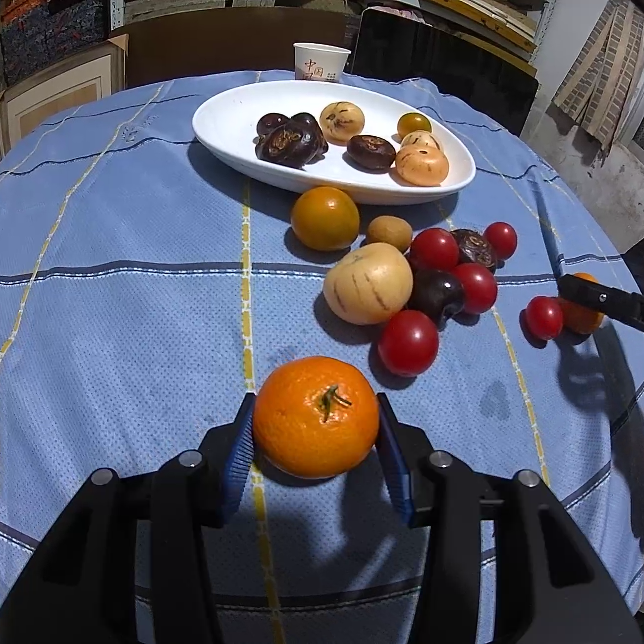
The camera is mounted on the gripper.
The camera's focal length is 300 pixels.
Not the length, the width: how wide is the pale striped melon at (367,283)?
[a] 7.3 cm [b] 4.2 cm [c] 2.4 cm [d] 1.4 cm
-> b
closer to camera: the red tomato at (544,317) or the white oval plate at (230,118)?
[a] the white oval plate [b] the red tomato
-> b
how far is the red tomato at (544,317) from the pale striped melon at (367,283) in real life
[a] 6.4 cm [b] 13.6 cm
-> b
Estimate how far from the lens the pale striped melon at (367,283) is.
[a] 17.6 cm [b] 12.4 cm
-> b
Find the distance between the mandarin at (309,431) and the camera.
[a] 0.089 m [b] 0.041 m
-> a
